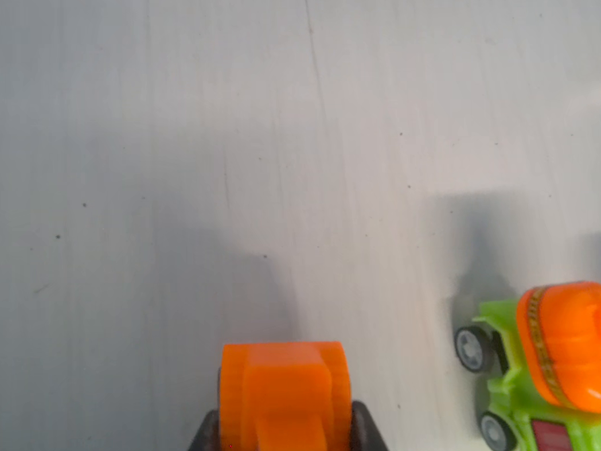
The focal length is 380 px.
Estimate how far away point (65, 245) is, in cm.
10.6
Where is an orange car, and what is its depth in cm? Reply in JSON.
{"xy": [580, 343], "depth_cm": 9.7}
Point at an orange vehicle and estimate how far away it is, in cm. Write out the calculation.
Position in the image: (285, 393)
Edges: (219, 427), (350, 427)
Apparent span = 350 − 219 = 131 px
Physical span ≈ 2.6 cm
Depth = focal length × physical span / apparent span = 380 × 2.6 / 131 = 7.5 cm
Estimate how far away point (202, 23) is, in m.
0.13
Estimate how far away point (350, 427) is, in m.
0.08
